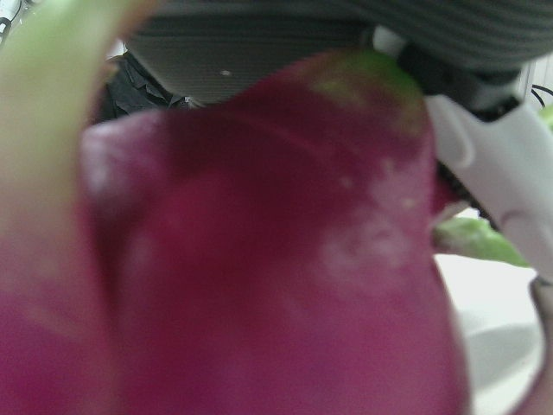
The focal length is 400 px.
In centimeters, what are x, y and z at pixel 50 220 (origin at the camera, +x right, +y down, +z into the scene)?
(-3.9, 0.3, 6.9)

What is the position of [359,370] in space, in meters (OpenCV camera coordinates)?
(0.015, 0.030, 0.073)

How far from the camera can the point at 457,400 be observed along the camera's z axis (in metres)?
0.090

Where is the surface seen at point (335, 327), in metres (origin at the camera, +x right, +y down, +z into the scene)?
(0.011, 0.022, 0.074)

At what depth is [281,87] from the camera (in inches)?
3.65

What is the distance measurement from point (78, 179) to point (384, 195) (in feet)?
0.197

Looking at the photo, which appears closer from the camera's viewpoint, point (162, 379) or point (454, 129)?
point (162, 379)

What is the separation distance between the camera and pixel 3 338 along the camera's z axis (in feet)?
0.211

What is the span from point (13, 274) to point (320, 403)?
0.184ft

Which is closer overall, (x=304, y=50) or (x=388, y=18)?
(x=388, y=18)

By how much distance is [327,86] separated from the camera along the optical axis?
0.299 ft

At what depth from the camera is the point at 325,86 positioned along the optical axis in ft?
0.300

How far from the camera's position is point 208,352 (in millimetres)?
67

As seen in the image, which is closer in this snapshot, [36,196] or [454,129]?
[36,196]

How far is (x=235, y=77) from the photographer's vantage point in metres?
0.111

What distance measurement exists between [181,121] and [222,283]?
0.118ft

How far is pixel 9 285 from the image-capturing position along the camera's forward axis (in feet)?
0.217

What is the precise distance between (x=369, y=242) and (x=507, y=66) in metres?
0.044

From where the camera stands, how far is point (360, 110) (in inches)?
3.54

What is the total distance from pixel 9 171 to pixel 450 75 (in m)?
0.088
